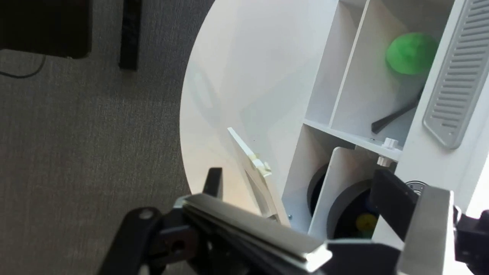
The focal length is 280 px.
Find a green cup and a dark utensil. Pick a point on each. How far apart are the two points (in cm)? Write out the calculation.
Green cup: at (411, 53), depth ≈ 43.0 cm
Dark utensil: at (393, 116), depth ≈ 49.4 cm
Difference in the image plane ≈ 9.1 cm
Depth difference = 49.4 − 43.0 = 6.4 cm
Total distance = √(difference in the image plane² + depth difference²) = √(9.1² + 6.4²) = 11.1 cm
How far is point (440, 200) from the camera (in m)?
0.11
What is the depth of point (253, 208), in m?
0.67
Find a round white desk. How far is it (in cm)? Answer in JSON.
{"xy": [221, 68], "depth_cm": 57.6}
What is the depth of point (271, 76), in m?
0.60
